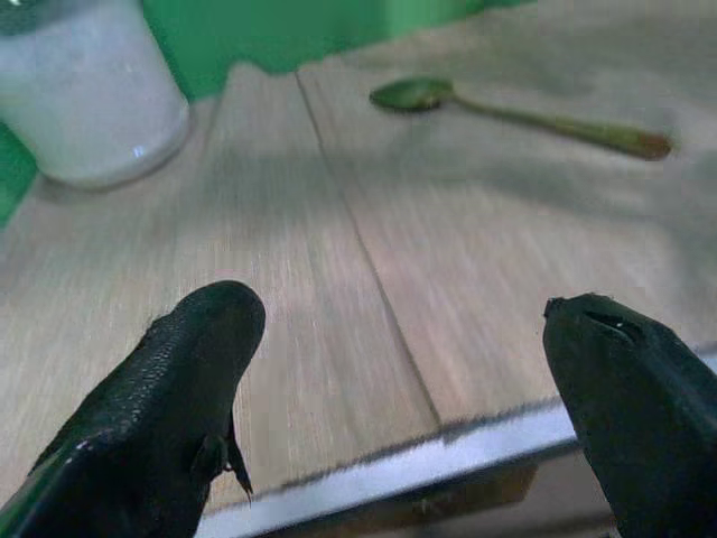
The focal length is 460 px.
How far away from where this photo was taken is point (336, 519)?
0.155 metres

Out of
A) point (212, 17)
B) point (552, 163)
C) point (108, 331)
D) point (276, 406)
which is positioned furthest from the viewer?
point (212, 17)

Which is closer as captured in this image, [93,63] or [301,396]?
[301,396]

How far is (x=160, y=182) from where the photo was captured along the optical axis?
30.1cm

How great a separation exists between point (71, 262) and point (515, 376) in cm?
24.7

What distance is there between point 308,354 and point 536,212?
132 mm

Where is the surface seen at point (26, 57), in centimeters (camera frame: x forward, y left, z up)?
(24.8, 18.5, 11.7)

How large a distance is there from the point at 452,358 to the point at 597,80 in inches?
9.16

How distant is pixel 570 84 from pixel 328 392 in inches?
10.17

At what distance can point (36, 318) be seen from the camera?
0.234m

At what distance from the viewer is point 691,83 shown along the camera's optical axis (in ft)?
0.914

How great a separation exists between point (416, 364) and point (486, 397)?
0.030 m

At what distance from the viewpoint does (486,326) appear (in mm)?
187

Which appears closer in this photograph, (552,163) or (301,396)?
(301,396)

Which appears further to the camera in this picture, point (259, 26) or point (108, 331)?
point (259, 26)

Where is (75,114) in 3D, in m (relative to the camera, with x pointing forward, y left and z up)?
(0.272, 0.173, 0.094)

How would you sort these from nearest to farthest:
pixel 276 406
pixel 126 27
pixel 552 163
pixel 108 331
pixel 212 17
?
1. pixel 276 406
2. pixel 108 331
3. pixel 552 163
4. pixel 126 27
5. pixel 212 17

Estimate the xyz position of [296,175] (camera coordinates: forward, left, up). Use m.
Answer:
(0.281, 0.041, 0.058)

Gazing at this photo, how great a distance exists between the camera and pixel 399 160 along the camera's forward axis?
275mm

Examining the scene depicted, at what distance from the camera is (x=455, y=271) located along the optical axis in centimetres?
21.0

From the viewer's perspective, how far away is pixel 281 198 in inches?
10.56

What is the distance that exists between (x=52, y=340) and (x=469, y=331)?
0.201 m

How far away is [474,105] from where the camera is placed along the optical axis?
0.978 ft
